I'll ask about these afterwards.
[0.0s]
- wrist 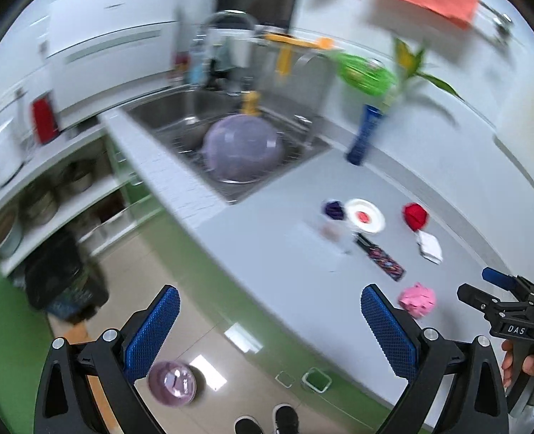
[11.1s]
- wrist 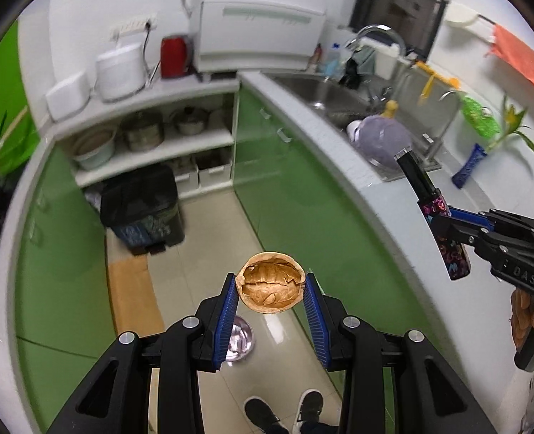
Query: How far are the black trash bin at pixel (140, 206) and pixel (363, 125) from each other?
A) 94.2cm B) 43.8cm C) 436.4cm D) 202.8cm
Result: A
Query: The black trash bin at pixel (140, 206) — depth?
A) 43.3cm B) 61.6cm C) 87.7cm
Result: C
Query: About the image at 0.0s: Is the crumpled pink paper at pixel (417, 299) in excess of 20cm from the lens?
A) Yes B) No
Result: A
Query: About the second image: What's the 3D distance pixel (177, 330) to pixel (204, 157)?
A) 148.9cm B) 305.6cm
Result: A
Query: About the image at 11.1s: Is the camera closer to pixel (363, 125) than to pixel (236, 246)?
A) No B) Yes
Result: B
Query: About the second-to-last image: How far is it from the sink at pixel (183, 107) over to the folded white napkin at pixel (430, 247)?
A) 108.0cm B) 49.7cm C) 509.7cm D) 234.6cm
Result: A
